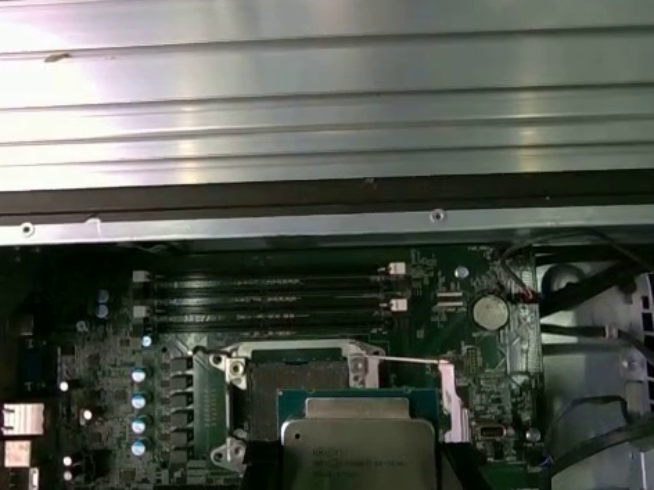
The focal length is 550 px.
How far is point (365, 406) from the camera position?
15.8 cm

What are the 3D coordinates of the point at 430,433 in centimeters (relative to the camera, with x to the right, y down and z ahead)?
(2.8, 5.2, 15.1)

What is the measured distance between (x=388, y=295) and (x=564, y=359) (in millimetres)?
117

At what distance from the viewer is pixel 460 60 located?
370 mm

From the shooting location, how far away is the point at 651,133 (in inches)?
14.29

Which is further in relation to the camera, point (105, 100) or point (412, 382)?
point (105, 100)

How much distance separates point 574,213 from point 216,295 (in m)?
0.211

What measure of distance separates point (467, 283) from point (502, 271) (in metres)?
0.022

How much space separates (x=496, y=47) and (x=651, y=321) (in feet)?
0.654

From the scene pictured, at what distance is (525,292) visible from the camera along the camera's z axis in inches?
12.16

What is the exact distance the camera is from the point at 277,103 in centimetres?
37.1

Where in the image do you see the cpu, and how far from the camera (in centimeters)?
[360,482], 15.1 centimeters

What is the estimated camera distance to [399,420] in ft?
0.499

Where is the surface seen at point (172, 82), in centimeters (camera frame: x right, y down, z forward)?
(-10.6, -11.2, 37.3)

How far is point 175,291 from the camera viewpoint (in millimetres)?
325

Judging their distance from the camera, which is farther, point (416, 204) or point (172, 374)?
point (172, 374)

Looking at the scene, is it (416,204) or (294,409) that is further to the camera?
(416,204)

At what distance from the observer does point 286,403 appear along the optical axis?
0.518 ft
